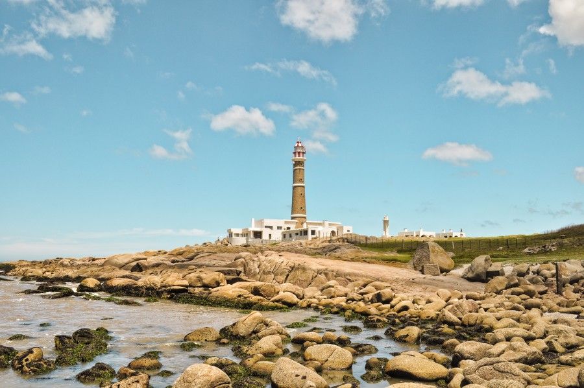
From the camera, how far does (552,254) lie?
44281 millimetres

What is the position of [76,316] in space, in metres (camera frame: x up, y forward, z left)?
(-5.93, 24.33, 10.43)

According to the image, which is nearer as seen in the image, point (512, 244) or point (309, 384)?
point (309, 384)

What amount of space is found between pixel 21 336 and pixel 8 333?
1.65m

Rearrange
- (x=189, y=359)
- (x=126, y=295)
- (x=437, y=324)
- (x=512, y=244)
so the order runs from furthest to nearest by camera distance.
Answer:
(x=512, y=244)
(x=126, y=295)
(x=437, y=324)
(x=189, y=359)

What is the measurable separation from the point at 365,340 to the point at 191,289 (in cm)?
1763

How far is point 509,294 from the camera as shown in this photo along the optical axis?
26.0 m

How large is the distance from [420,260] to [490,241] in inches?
1393

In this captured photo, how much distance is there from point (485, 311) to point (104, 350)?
629 inches

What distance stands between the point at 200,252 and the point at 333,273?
2112 centimetres

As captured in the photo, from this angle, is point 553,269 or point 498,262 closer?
point 553,269

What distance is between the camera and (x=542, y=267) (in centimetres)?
3216

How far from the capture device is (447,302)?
24.9m

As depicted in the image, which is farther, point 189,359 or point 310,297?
point 310,297

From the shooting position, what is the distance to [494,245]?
2388 inches

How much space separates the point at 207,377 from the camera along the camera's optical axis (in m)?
11.4

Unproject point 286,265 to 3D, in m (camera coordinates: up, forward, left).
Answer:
(-5.06, 35.75, 0.39)

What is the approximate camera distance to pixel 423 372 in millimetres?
12914

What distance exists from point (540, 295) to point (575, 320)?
28.9ft

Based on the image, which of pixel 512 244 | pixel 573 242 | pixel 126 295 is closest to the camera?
pixel 126 295

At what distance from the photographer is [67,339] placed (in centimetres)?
1658

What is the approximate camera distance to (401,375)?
43.3 ft

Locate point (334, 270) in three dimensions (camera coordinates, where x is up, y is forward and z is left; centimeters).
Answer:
(-519, 3412, -289)
